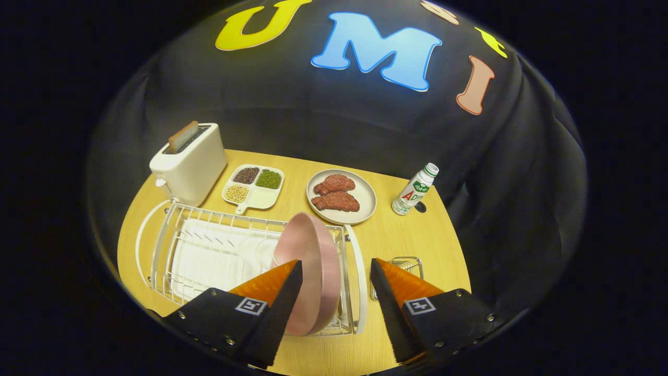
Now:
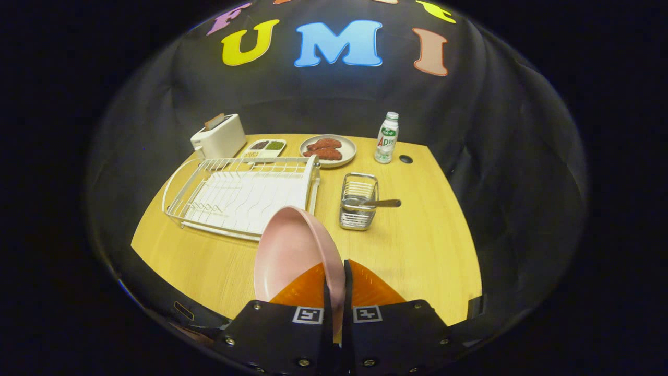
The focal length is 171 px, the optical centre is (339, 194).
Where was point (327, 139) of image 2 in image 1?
[338, 176]
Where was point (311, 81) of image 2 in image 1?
[329, 90]
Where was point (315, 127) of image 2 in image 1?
[319, 152]
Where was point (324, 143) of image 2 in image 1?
[336, 183]
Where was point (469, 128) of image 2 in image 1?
[476, 168]
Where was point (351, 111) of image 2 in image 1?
[369, 140]
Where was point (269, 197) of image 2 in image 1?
hidden
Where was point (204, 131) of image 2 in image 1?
[168, 152]
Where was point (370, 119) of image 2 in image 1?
[389, 153]
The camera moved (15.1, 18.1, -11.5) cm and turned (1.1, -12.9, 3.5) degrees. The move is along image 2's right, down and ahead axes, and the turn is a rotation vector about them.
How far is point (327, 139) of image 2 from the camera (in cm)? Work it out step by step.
Same point in image 1: (338, 176)
Lens distortion: too large to triangulate
Estimated depth ≈ 61.9 cm
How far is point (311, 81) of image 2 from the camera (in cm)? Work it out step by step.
Same point in image 1: (329, 90)
Lens distortion: too large to triangulate
Estimated depth ≈ 52.4 cm
